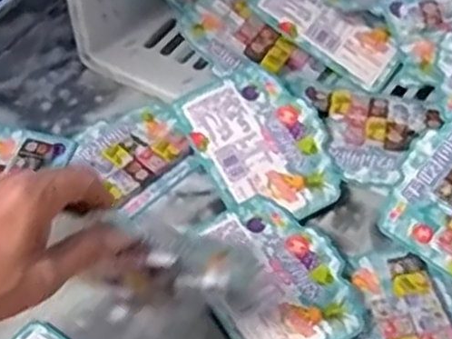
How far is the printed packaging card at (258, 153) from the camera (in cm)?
61.4
